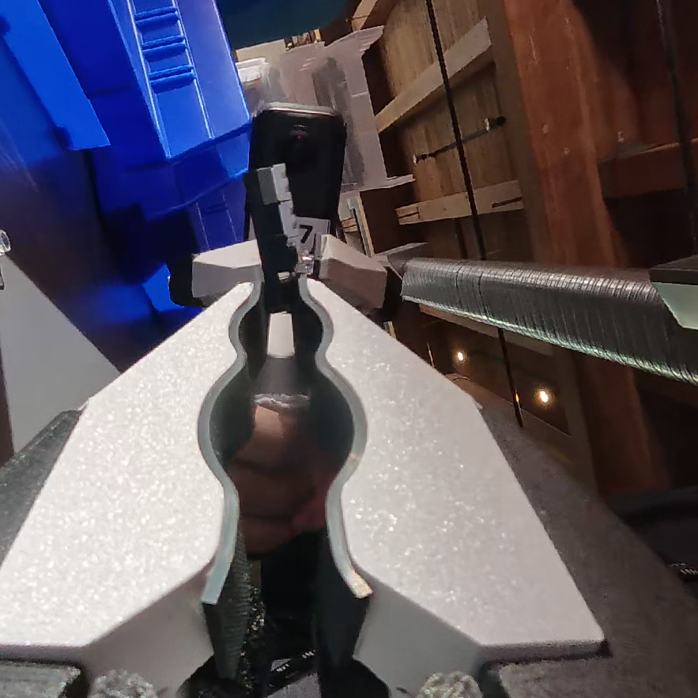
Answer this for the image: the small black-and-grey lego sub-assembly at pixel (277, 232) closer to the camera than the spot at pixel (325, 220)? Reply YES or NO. YES
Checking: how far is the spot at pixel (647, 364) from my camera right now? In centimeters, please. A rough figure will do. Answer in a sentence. The distance from the camera to the spot at pixel (647, 364) is 293 cm.
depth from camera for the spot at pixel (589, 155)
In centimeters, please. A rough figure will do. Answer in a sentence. The spot at pixel (589, 155) has a depth from the camera of 403 cm.
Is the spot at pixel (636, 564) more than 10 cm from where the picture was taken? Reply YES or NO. NO
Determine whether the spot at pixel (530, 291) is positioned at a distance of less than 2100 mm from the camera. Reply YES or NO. NO
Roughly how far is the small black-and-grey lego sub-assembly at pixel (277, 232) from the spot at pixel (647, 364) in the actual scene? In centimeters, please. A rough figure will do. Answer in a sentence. The spot at pixel (647, 364) lies at a distance from the small black-and-grey lego sub-assembly at pixel (277, 232) of about 307 cm.
